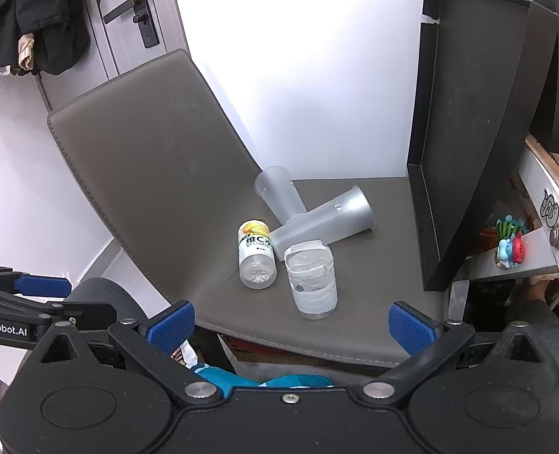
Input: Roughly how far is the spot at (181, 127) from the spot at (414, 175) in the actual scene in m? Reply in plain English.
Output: ~0.496 m
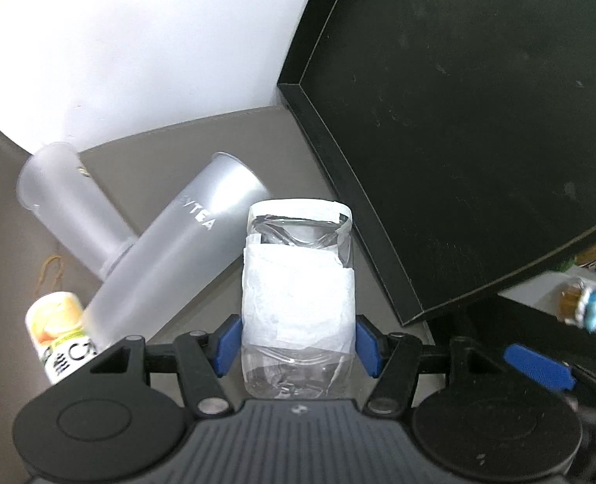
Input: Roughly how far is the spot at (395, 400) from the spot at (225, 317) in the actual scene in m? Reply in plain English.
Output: ~0.197 m
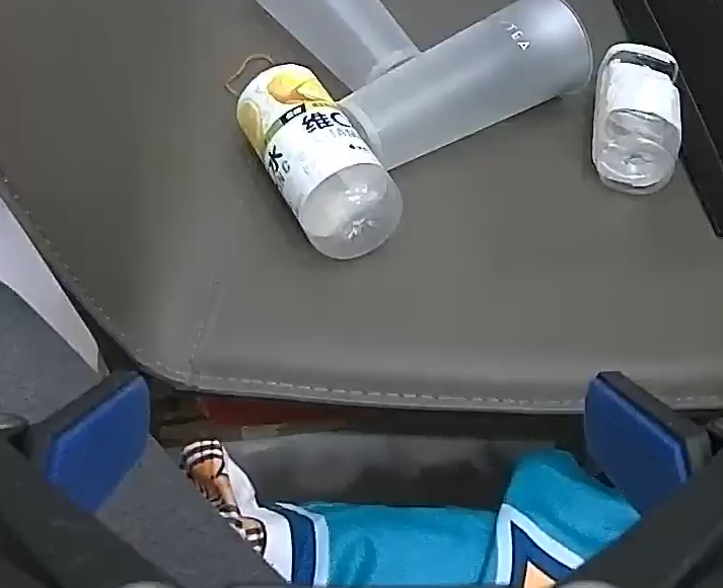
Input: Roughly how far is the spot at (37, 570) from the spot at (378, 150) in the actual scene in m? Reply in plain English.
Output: ~0.428 m
